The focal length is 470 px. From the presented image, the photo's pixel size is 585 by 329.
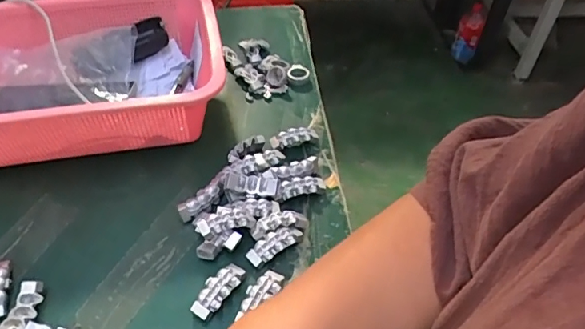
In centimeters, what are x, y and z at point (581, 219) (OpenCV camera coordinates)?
(12.0, 2.3, 20.8)

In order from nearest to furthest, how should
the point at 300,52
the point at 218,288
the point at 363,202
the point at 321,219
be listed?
the point at 218,288, the point at 321,219, the point at 300,52, the point at 363,202

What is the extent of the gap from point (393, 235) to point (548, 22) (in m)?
1.995

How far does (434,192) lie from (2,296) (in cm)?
32.0

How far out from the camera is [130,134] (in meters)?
0.439

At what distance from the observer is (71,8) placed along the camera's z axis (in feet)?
1.765

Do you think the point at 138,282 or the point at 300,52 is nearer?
the point at 138,282

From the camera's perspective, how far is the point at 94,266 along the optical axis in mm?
368

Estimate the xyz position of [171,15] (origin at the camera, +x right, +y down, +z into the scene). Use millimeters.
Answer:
(-141, -173, 538)

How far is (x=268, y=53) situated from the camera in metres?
0.581

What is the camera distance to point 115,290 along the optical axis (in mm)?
359

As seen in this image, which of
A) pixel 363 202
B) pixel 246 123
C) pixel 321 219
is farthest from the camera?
pixel 363 202

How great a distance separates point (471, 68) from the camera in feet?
5.583

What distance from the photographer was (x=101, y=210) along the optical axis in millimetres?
406

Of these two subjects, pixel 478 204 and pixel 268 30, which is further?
pixel 268 30

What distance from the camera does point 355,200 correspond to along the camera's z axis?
1.374 m

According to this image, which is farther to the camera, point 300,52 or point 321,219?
point 300,52

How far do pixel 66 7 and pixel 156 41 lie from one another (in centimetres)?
12.0

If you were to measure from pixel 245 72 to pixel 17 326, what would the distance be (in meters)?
0.344

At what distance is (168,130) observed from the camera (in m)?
0.443

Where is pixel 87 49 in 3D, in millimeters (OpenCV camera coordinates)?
(-213, -120, 476)

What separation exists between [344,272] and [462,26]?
162.5 cm

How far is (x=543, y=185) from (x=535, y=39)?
6.281 feet
